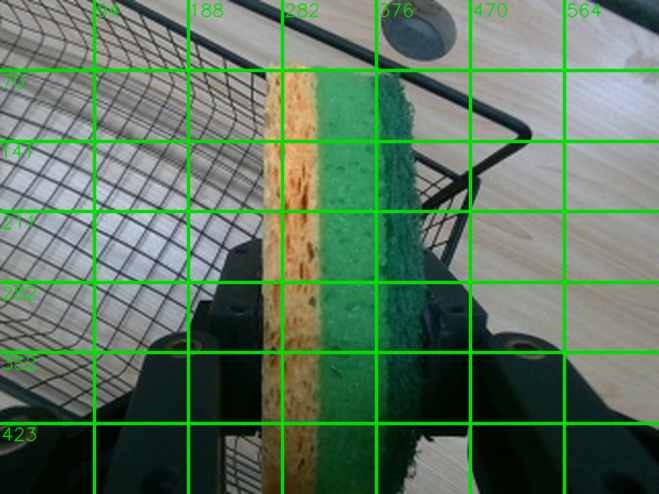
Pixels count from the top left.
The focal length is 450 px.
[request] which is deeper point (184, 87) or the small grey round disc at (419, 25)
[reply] The small grey round disc at (419, 25)
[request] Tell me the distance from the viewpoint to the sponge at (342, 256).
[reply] 7.4 centimeters
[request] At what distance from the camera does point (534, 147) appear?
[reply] 28.6 centimeters
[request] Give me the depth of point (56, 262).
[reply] 21.5 centimeters
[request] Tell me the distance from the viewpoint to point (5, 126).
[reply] 22.6 centimeters
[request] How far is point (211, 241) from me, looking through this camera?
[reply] 23.3 centimeters
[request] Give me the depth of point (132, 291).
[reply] 21.9 centimeters
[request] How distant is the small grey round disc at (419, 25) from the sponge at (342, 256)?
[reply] 27.9 centimeters
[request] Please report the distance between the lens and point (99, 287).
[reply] 21.6 centimeters
